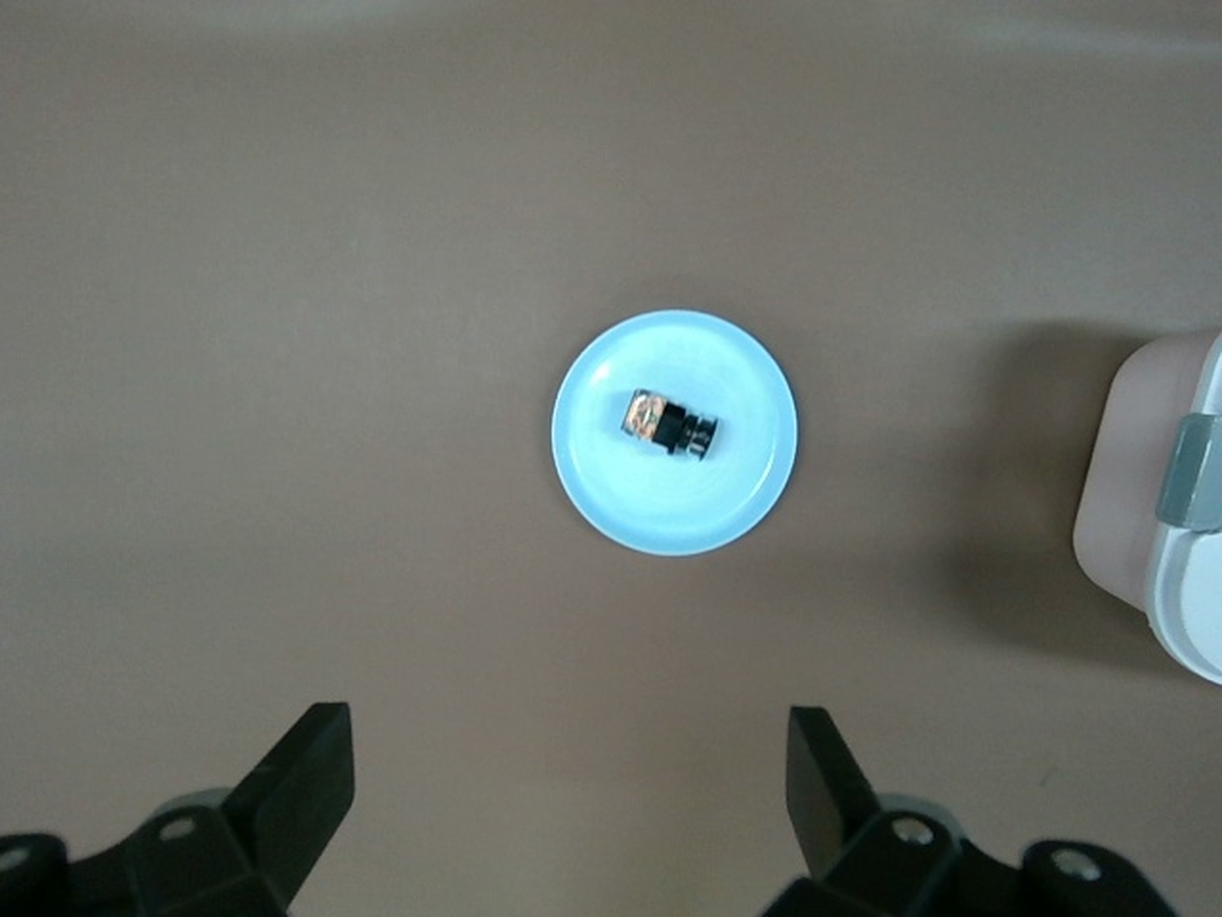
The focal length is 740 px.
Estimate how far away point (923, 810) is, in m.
0.107
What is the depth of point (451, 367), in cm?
58.6
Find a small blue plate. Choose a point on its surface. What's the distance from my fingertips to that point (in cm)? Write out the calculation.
Where the fingertips would meet: at (570, 746), depth ≈ 16.4 cm
Small blue plate: at (655, 501), depth ≈ 58.3 cm
Ahead = object depth - fingertip depth = 58.3 - 16.4 = 41.9 cm
Right of the fingertips ≈ 4.1 cm
Down from the fingertips ≈ -3.5 cm
Distance = √(ahead² + right² + down²) = √(41.9² + 4.1² + (-3.5)²) = 42.2 cm
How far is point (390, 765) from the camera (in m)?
0.627
